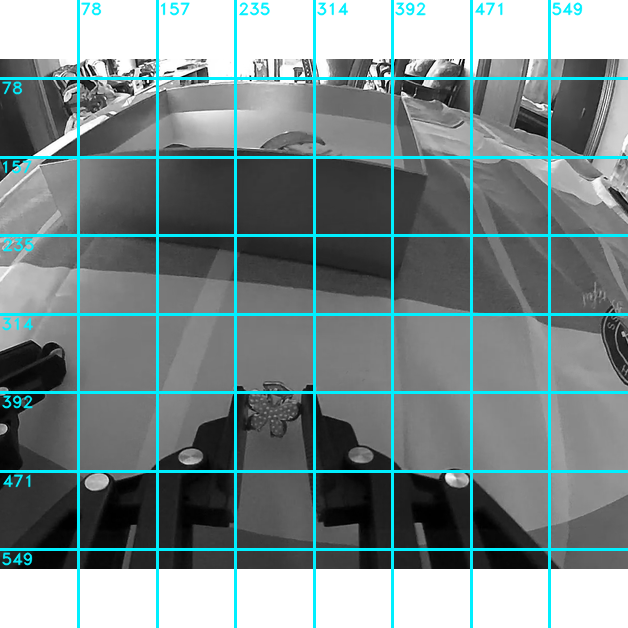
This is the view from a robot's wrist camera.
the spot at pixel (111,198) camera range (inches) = 7
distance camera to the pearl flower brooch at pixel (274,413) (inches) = 5
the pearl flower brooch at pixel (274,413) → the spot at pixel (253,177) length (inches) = 5
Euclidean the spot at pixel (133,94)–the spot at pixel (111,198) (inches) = 135
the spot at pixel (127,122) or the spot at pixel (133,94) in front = spot at pixel (127,122)
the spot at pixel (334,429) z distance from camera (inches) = 4
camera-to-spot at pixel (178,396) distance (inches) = 5
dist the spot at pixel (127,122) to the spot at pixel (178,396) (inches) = 11
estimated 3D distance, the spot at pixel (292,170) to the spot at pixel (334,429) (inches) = 5
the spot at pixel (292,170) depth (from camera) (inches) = 6
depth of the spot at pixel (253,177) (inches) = 6
